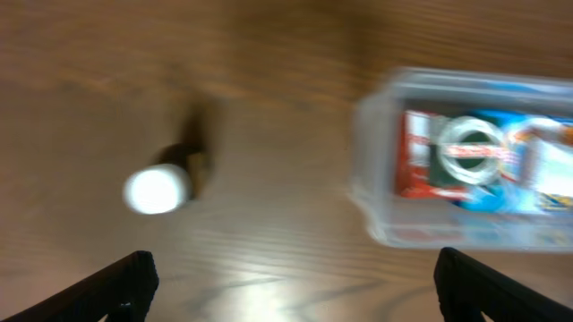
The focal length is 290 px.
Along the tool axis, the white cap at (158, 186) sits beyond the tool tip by 9 cm.
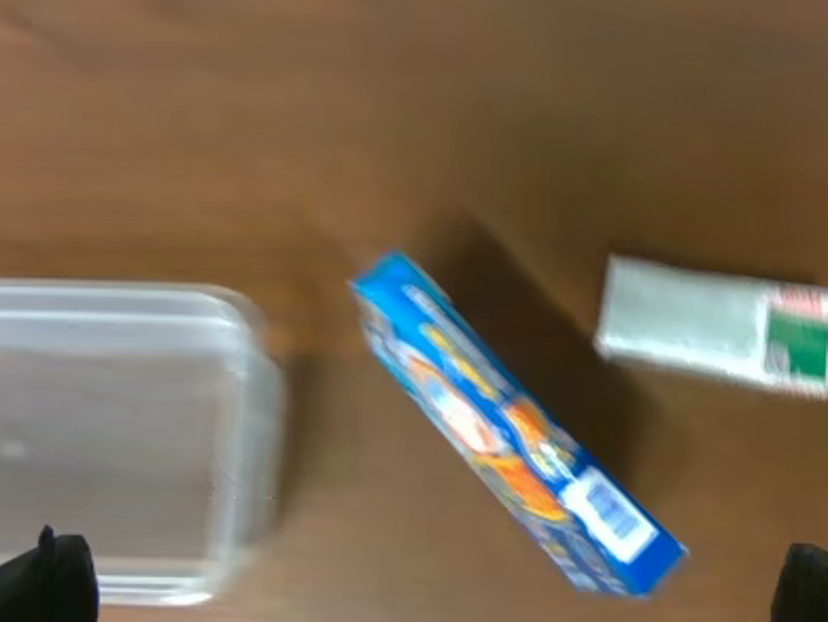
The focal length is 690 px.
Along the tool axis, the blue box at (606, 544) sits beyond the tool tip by 13 cm.
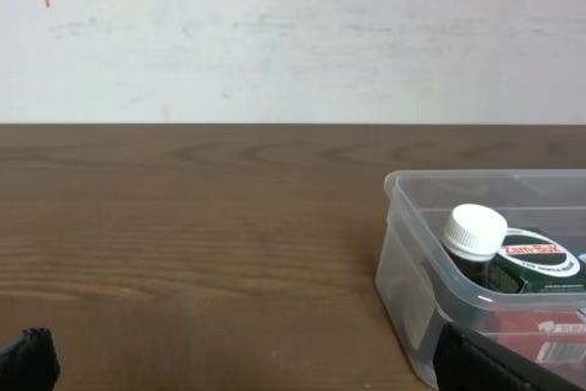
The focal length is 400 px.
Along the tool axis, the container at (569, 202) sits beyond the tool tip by 22 cm.
